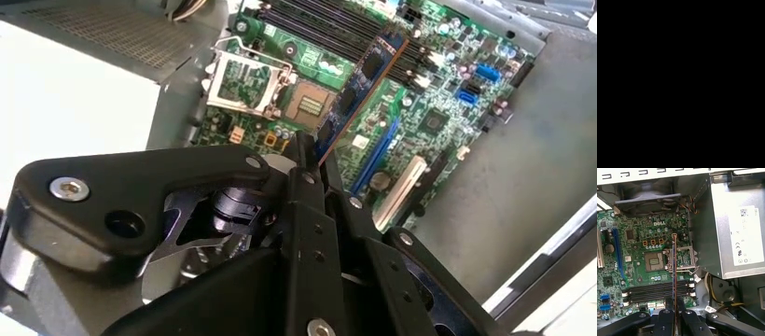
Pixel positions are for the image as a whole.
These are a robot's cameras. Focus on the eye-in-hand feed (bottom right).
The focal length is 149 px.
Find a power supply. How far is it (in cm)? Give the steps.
Location: (739, 227)
Endpoints: (730, 187), (739, 276)
Size in pixels = sqrt((739 - 730)**2 + (276 - 187)**2) = 89 px
Actual size ~ 12.2 cm
Depth = focal length * actual size / size in pixels = 149 * 12.2 / 89 = 20.4 cm
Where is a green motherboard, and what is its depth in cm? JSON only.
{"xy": [637, 230], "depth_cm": 33.8}
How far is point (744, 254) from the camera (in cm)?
20.2
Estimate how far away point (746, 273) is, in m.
0.204
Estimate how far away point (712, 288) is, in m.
0.354
